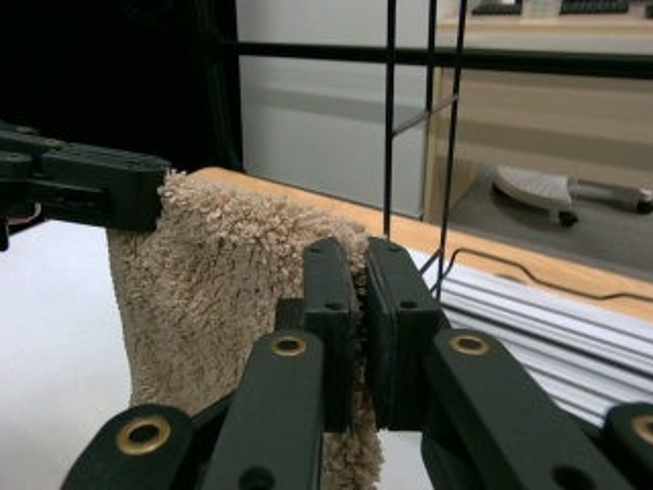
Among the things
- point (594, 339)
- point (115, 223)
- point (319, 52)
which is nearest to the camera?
point (115, 223)

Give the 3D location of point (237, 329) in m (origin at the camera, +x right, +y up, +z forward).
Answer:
(-0.029, -0.028, 0.144)

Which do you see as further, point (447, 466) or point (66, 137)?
point (66, 137)

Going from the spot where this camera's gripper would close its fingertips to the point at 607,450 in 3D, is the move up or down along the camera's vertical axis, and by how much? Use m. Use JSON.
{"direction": "down", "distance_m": 0.017}

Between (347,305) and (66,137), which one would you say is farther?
(66,137)

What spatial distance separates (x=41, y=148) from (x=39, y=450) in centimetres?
24.5

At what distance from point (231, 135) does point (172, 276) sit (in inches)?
65.75

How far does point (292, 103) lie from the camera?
5.757 feet

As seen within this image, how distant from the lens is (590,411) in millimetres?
316

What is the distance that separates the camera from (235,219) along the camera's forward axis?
0.461ft

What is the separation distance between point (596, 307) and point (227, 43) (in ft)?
4.715

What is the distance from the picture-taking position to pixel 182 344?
0.160m

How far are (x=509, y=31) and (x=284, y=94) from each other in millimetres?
849

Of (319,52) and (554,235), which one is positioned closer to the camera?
(319,52)

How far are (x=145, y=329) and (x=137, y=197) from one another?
0.167 feet

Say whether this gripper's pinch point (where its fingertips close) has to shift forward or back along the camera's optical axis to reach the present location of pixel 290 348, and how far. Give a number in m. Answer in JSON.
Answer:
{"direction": "back", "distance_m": 0.041}

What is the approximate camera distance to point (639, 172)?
1.249 meters

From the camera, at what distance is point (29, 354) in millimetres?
378

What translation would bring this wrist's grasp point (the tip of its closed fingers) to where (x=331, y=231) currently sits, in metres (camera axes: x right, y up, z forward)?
(-0.004, 0.012, 0.008)

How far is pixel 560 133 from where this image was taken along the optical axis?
1325 millimetres

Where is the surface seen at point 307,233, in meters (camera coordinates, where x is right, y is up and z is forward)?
(-0.006, 0.003, 0.127)

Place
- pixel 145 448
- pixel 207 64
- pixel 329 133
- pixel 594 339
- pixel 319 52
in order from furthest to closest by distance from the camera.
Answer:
pixel 329 133
pixel 207 64
pixel 319 52
pixel 594 339
pixel 145 448

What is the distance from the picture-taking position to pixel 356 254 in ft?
0.358

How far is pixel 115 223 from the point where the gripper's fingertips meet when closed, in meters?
0.090

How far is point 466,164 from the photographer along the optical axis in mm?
1932

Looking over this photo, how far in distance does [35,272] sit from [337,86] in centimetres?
132.6

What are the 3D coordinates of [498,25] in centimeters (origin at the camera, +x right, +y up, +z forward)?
(49.1, 62.7, 127.6)
